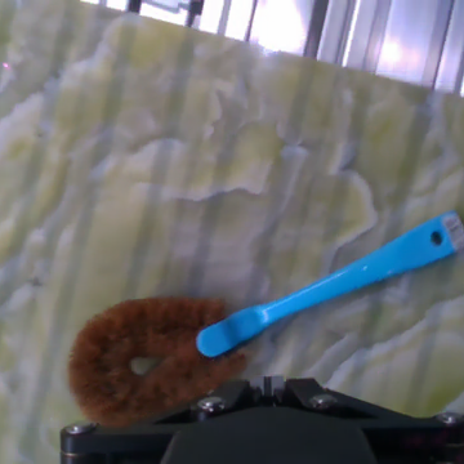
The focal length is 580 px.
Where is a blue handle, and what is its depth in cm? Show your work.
Pixel: (347, 280)
Edges: (198, 349), (463, 226)
Apparent span = √((463 - 198)² + (349 - 226)²) = 292 px
Actual span ≈ 18.4 cm
Distance = focal length × actual span / apparent span = 580 × 18.4 / 292 = 36.5 cm
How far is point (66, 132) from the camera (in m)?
0.39
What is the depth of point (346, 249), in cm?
38.5
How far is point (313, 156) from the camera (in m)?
0.38
